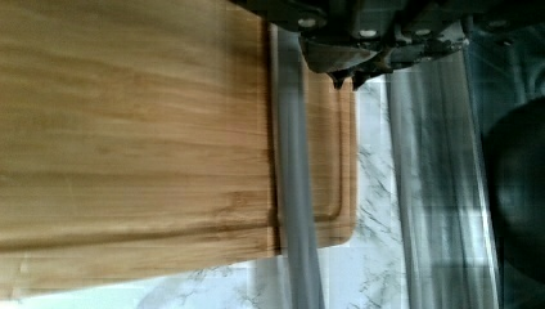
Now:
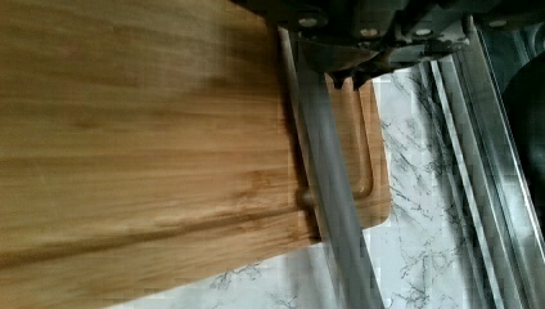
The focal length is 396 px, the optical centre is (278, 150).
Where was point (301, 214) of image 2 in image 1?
[270, 229]
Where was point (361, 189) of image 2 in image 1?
[330, 213]
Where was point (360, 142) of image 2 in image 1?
[335, 171]
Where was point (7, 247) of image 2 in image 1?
[41, 236]
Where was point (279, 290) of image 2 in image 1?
[246, 287]
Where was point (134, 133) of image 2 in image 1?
[141, 157]
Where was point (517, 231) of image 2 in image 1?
[475, 260]
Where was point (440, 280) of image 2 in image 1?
[398, 297]
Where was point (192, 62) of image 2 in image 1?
[194, 101]
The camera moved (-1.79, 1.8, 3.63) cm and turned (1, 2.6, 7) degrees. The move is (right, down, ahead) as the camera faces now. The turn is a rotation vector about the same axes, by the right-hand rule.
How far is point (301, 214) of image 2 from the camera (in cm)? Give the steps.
Same point in image 1: (270, 229)
Lens distortion: small
With the camera's turn undone = (270, 229) rotated by (-1, -2.6, -7) degrees = (262, 238)
Parallax in x = 262 - 301 = -39 px
Pixels from centre = 262 - 278 = -16 px
Depth = (focal length * move right - pixels from centre * move ahead) / parallax = (396 * (-1.79) - (-16) * 3.63) / (-39) = (-708.84 - (-58.08)) / (-39) = -650.76 / (-39) = 16.7 cm
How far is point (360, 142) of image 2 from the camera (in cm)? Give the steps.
Same point in image 1: (335, 171)
Lens distortion: small
With the camera's turn undone = (335, 171) rotated by (-1, -2.6, -7) degrees = (319, 172)
Parallax in x = 319 - 360 = -41 px
Pixels from centre = 319 - 278 = 41 px
Depth = (focal length * move right - pixels from centre * move ahead) / parallax = (396 * (-1.79) - 41 * 3.63) / (-41) = (-708.84 - 148.83) / (-41) = -857.67 / (-41) = 20.9 cm
